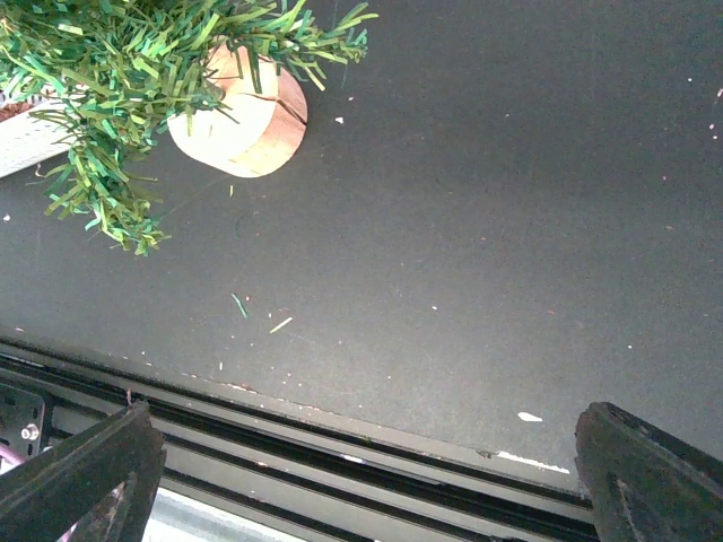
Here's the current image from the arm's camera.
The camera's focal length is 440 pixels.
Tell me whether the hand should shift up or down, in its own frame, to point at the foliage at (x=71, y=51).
up
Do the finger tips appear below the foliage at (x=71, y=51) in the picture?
yes
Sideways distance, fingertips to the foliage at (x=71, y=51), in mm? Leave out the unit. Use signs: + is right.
-113
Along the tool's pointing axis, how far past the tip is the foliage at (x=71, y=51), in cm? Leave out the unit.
11.2
